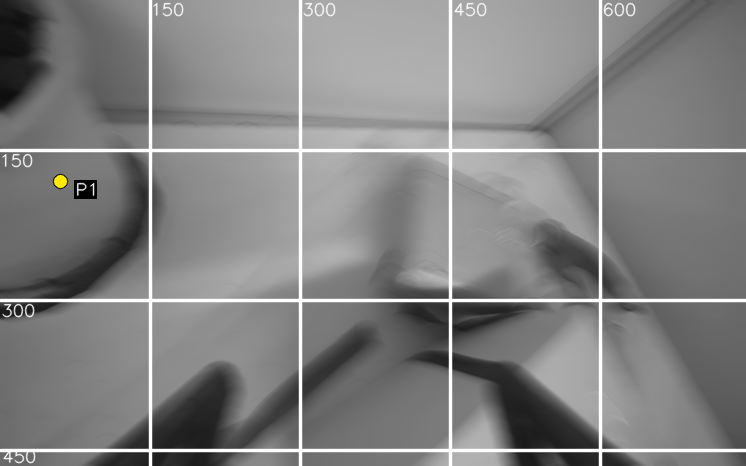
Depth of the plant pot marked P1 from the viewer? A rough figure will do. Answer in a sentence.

In this image, the depth of the plant pot marked P1 is roughly 0.15 meters.

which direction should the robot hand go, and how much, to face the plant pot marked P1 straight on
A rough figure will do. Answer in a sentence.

The gripper is lined up with the plant pot marked P1 once it moves 0.17 meters to the left and 0.04 meters up.

